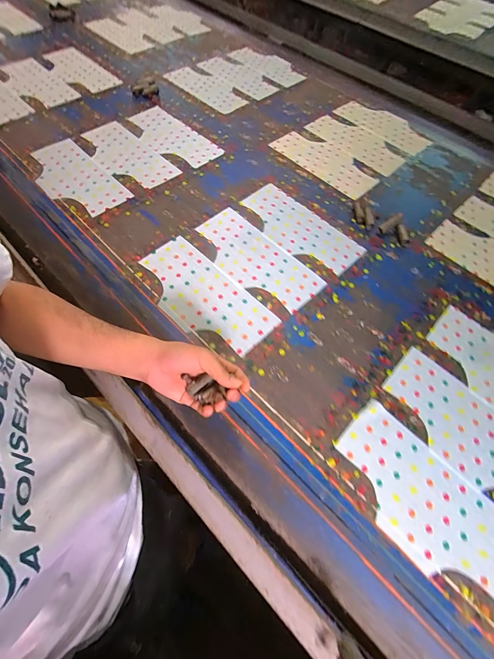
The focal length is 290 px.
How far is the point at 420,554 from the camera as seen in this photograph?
1.342 ft

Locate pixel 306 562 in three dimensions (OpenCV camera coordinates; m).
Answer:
(0.083, 0.328, 0.407)

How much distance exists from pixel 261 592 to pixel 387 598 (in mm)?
168

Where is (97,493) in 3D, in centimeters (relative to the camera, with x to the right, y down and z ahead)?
(-18.1, 19.9, 35.2)

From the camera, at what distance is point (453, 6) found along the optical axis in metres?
1.36

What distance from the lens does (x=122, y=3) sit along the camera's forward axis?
119.5 centimetres

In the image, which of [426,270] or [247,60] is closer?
[426,270]

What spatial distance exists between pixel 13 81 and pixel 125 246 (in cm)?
78.2

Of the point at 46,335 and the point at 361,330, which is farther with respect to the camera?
the point at 361,330

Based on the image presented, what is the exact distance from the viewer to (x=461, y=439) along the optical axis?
0.49 metres

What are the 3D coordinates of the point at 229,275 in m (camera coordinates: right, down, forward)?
(-0.037, -0.115, 0.623)

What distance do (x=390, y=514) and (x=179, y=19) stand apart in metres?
1.72

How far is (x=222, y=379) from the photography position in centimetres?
40.4

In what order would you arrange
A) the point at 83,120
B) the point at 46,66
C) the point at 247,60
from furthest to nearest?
the point at 247,60
the point at 46,66
the point at 83,120

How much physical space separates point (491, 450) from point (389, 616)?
29.8 cm

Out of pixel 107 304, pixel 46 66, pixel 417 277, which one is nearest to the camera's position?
pixel 107 304

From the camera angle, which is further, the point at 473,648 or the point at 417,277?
the point at 417,277

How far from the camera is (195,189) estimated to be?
0.74 metres

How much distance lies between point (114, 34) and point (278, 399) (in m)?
1.46

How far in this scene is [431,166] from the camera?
84.0 cm

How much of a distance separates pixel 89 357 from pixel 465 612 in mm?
606

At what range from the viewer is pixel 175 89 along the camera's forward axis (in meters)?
0.94

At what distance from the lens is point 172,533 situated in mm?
502
